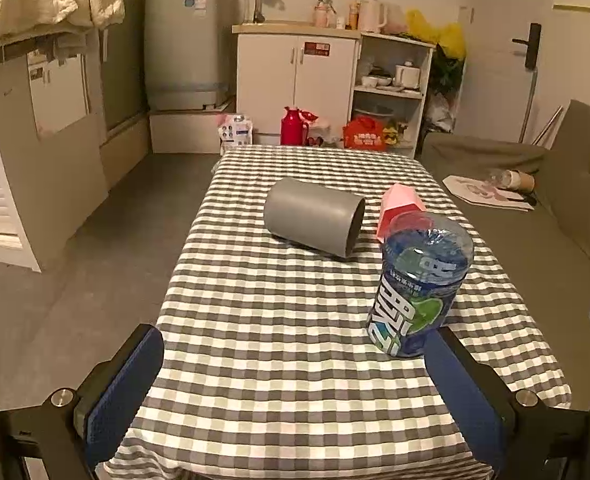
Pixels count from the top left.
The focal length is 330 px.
At what distance from the camera does point (382, 319) appear? Answer: ~10.0 inches
Depth ordering question: point (83, 308) in front of point (285, 44) relative to the camera? True or false? Answer: true
How do point (180, 142) and point (427, 286) compare, which is closer to the camera? Answer: point (427, 286)
What's the distance from my viewpoint to point (485, 282)? Answer: ~13.4 inches
What's the camera's distance to point (311, 133)? Answer: ~68.0 inches
